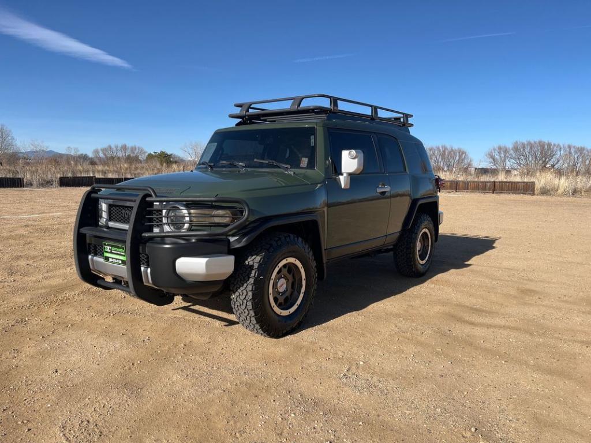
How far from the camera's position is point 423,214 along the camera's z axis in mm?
6664

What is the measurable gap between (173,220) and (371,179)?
2600 mm

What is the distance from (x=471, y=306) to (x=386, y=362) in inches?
77.1

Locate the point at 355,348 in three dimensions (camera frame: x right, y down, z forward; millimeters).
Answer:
(539, 1133, 3938)

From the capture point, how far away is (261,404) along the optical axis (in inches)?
119

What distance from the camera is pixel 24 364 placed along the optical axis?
3.51 meters

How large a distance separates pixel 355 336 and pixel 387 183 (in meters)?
2.25

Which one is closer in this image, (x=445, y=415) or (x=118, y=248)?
(x=445, y=415)

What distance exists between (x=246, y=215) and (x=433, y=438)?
82.1 inches

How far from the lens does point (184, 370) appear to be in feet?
11.4

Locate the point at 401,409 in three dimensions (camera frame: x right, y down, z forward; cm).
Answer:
(72, 127, 298)

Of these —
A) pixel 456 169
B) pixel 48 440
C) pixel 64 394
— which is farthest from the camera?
pixel 456 169

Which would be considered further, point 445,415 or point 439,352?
point 439,352

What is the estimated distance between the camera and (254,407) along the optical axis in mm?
2979

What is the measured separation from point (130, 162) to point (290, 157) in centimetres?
5033

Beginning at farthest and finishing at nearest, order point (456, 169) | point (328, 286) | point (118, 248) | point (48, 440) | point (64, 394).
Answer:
point (456, 169)
point (328, 286)
point (118, 248)
point (64, 394)
point (48, 440)

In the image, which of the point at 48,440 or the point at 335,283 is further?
the point at 335,283

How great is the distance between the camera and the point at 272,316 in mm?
3971

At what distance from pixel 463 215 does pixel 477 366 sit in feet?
40.7

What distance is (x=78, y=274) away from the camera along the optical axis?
4234mm

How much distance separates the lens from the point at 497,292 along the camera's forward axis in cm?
571

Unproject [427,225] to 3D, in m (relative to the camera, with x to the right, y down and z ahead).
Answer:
(1.99, 0.07, 6.65)

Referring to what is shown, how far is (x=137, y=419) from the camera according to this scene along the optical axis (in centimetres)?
282
